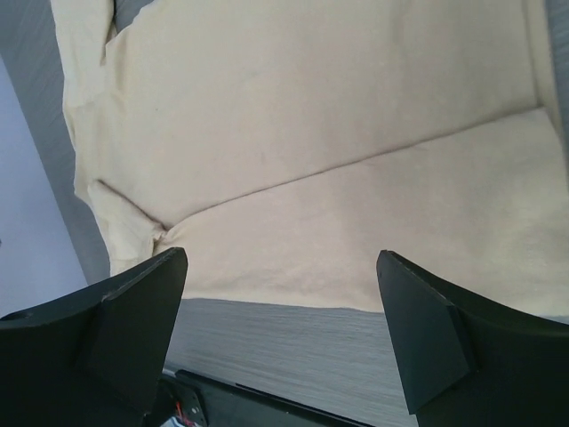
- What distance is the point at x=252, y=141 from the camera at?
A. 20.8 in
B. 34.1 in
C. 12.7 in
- C
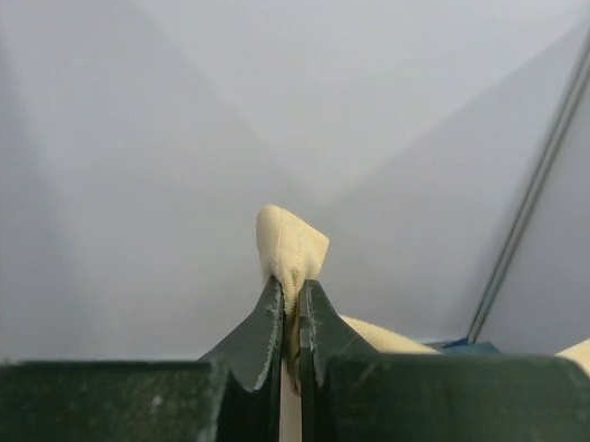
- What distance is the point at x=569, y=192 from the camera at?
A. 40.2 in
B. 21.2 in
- A
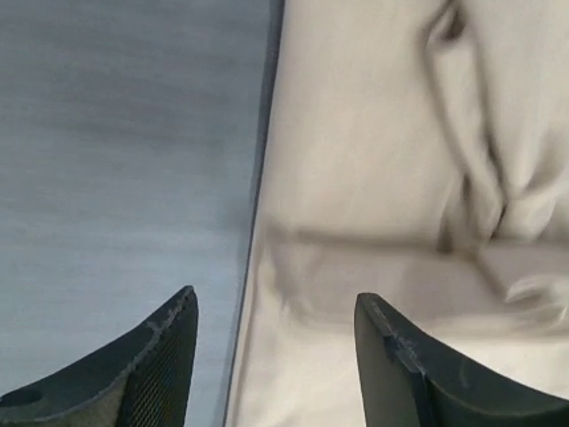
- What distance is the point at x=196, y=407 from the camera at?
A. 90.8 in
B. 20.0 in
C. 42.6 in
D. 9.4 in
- D
